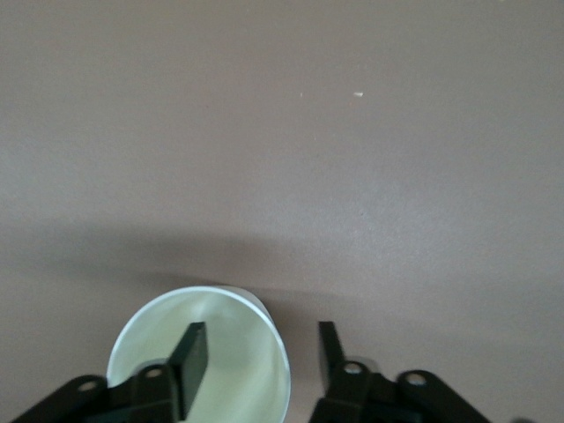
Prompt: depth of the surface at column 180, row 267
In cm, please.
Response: ~22.4 centimeters

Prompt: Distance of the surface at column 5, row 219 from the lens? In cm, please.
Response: ~22.6 centimeters

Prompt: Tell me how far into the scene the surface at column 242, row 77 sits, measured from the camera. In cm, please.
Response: ~23.4 centimeters

